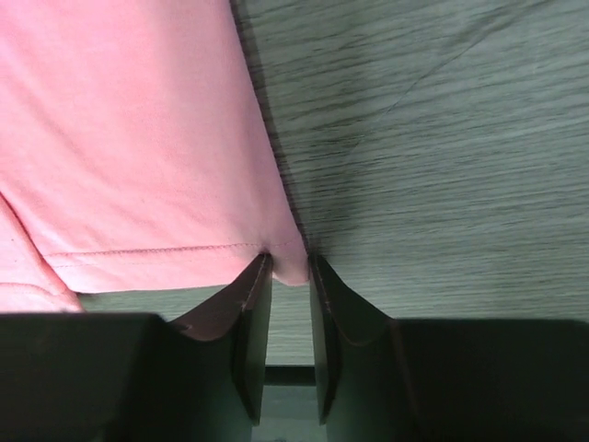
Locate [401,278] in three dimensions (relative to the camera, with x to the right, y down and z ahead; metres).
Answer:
(0.043, 0.024, 0.147)

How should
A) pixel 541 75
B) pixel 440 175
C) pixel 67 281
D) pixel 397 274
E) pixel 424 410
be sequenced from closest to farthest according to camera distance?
pixel 424 410
pixel 541 75
pixel 440 175
pixel 397 274
pixel 67 281

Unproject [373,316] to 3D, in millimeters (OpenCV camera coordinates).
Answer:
(18, 22, 85)

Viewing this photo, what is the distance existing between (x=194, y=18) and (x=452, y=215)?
0.340ft

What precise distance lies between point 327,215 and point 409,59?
0.059 m

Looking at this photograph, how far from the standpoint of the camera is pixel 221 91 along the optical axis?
4.41 inches

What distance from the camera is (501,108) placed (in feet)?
0.340

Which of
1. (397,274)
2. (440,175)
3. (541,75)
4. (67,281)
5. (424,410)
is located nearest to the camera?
(424,410)

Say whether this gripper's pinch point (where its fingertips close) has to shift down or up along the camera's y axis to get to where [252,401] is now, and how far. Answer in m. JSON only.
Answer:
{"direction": "down", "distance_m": 0.021}

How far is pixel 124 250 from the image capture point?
0.158m

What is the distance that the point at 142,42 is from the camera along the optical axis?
108mm

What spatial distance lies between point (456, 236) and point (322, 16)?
0.087 m

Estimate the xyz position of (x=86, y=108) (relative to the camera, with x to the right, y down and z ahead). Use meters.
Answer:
(-0.073, -0.039, 0.123)

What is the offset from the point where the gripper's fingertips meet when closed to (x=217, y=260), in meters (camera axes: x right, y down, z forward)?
(-0.030, -0.001, 0.003)

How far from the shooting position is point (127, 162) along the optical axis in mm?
133

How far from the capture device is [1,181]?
0.146 metres

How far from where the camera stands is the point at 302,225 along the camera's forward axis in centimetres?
14.0

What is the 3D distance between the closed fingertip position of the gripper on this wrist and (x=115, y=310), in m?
0.107

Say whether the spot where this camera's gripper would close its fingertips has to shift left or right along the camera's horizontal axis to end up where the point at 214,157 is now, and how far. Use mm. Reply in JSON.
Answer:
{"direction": "left", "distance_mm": 26}

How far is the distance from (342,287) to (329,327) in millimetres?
32

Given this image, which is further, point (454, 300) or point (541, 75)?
point (454, 300)

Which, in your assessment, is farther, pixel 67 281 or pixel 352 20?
pixel 67 281

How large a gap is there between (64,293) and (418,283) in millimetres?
171

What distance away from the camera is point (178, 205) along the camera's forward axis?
0.141 m

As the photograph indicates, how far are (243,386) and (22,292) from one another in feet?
0.605

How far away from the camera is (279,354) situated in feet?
0.628

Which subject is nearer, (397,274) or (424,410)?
(424,410)
